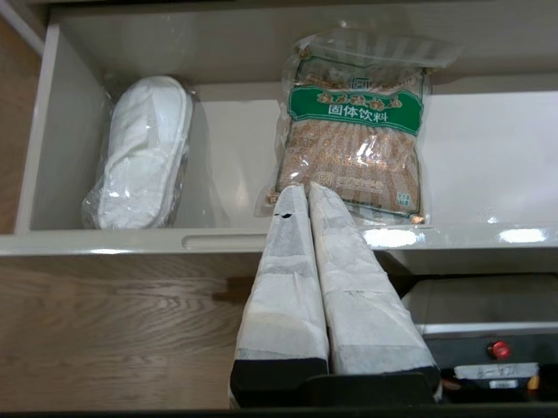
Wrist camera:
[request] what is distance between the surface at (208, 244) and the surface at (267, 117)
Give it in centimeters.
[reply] 31.6 cm
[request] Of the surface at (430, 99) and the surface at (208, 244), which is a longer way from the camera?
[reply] the surface at (430, 99)
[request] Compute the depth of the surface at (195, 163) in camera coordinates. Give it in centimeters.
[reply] 57.0 cm
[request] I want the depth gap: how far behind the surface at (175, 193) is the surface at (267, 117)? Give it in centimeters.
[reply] 10.2 cm
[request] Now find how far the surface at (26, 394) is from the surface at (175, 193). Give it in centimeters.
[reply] 72.3 cm
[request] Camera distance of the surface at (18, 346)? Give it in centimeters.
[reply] 87.7 cm
